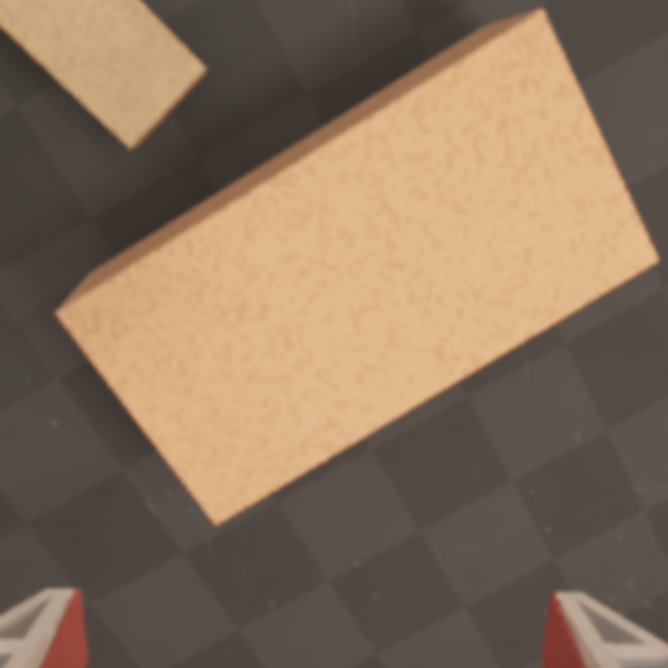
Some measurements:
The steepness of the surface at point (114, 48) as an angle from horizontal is 0°.
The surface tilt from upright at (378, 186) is 90°.
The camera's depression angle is 72°.
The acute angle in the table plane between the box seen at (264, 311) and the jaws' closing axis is 32°.
